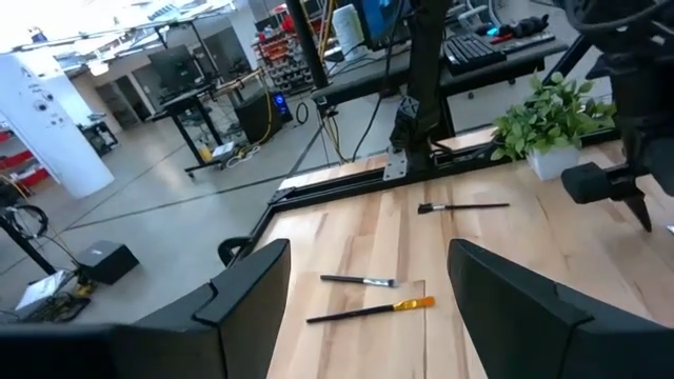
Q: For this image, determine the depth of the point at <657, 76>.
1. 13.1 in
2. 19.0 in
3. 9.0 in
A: 1
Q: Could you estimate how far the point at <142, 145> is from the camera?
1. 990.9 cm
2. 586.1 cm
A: 2
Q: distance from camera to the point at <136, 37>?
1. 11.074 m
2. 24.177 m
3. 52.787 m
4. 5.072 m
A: 4
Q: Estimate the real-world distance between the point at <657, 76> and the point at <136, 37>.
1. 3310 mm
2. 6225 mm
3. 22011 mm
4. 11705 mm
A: 2
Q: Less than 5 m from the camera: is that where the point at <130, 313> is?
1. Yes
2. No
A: 1
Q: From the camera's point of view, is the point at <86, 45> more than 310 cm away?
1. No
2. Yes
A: 2
